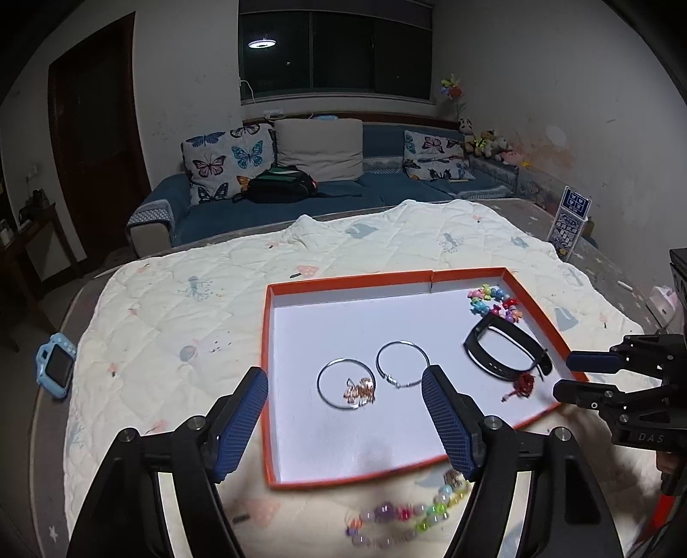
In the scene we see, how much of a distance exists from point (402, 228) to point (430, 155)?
5.935 feet

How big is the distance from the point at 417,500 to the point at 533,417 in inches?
4.34

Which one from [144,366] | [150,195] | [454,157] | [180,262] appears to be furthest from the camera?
[454,157]

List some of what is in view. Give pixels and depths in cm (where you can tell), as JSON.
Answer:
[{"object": "black smart band", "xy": [506, 350]}, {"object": "white quilt", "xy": [171, 309], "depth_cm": 27.7}, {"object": "orange-rimmed white tray", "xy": [268, 326], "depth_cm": 23.3}, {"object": "red knotted charm", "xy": [522, 384], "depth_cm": 20.0}, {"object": "pastel bead bracelet", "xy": [404, 515]}, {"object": "colourful candy-bead bracelet", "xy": [496, 300]}]

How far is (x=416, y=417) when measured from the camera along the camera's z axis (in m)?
0.191

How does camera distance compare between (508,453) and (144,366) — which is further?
(144,366)

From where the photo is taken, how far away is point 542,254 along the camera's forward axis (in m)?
0.374

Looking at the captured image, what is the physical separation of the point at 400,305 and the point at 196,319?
0.232 meters

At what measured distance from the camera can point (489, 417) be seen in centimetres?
7.2

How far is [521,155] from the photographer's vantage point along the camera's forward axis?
1.577 m

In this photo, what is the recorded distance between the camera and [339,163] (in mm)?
1635

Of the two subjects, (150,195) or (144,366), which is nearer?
(144,366)

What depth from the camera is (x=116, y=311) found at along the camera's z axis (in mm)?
272

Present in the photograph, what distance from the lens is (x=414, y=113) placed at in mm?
2255

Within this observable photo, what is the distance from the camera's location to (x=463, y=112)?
193.7 cm

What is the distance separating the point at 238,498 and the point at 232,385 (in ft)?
0.331

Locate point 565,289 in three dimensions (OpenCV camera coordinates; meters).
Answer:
(0.343, -0.012, 0.301)

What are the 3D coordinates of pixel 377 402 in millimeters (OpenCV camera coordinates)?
(27, 85, 202)
